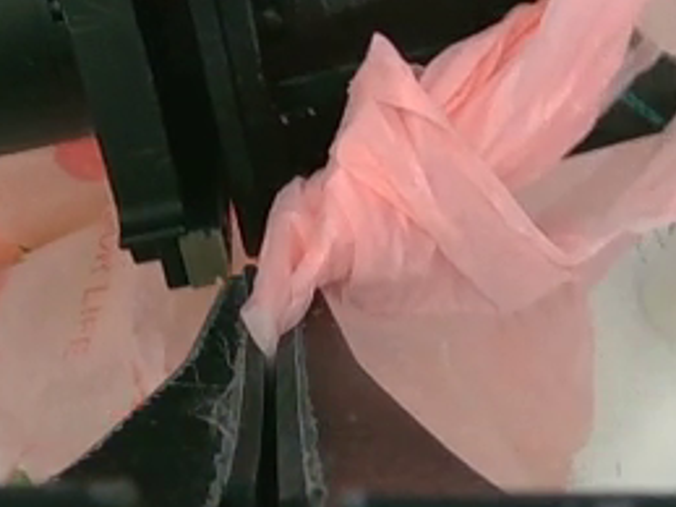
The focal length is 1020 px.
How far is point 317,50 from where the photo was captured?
17.0 centimetres

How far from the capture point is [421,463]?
0.085 m

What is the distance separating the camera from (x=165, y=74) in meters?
0.153

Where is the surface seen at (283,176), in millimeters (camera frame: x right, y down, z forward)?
(-9, -13, 167)

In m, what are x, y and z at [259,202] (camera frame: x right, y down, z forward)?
(-0.013, -0.009, 0.168)

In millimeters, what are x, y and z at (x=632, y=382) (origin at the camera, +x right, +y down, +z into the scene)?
(120, 52, 428)

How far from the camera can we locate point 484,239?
13.8 cm

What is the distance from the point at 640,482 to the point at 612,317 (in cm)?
6.6

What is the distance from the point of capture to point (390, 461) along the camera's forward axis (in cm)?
8.6

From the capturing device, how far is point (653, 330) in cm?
43.8

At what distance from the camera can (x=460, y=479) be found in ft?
0.273

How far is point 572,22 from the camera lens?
0.151 metres

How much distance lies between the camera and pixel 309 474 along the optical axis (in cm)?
8.1

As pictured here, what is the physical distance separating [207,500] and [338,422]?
22 millimetres
